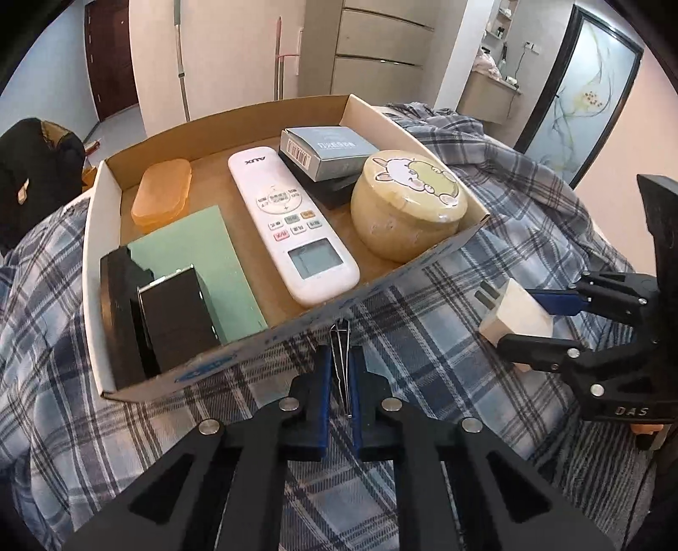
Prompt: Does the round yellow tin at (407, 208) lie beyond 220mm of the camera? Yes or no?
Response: No

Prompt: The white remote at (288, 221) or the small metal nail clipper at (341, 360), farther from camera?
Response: The white remote

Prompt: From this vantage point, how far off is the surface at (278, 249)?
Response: ~139mm

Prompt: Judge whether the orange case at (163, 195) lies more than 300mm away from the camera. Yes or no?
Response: No

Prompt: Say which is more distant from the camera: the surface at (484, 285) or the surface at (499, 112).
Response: The surface at (499, 112)

